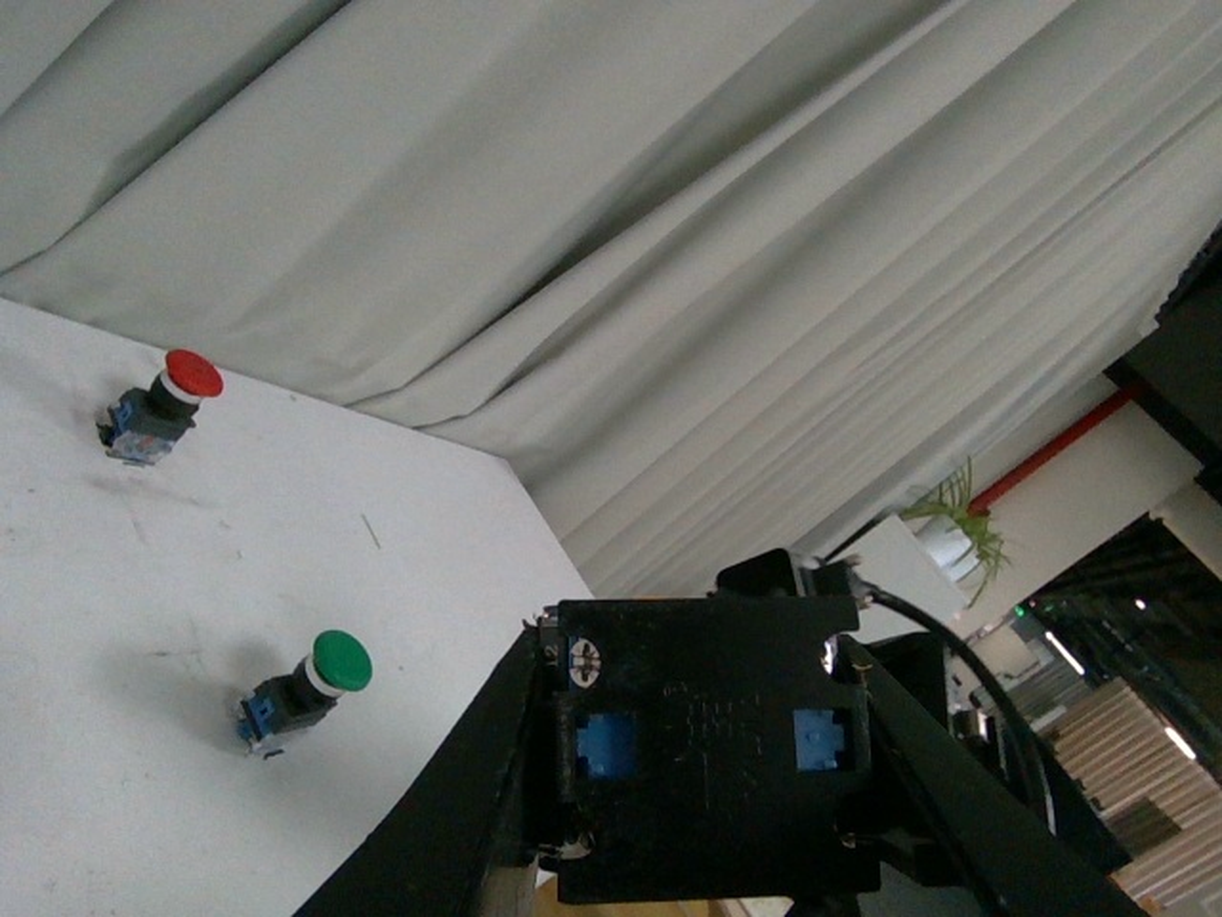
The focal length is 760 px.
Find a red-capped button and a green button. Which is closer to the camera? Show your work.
Red-capped button: at (193, 373), depth ≈ 47.6 cm
Green button: at (340, 660), depth ≈ 41.7 cm
Depths: 41.7 < 47.6
Closer: green button
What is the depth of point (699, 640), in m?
0.08
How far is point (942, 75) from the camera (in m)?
0.72
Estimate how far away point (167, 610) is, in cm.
43.4
